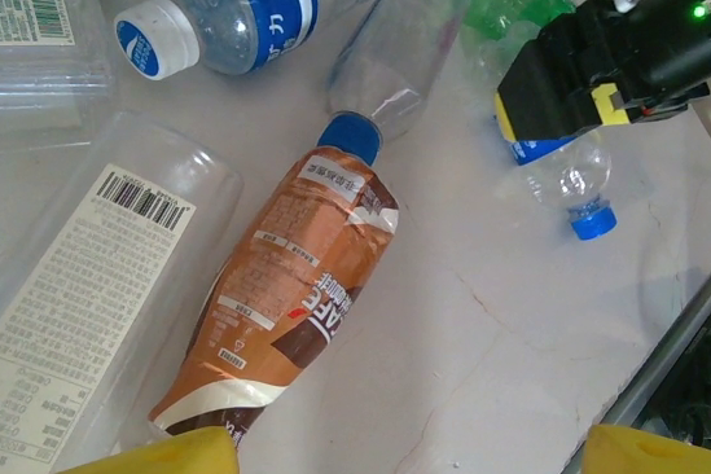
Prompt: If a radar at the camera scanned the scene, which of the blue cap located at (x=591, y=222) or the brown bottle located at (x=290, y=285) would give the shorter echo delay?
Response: the brown bottle

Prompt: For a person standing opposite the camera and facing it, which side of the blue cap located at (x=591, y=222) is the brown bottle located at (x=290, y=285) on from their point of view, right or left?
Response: right

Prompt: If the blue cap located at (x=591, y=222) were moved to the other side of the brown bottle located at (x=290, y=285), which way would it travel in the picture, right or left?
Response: left

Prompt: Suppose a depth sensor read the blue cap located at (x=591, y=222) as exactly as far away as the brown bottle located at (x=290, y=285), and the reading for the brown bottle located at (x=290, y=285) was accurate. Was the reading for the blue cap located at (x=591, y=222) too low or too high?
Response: too low

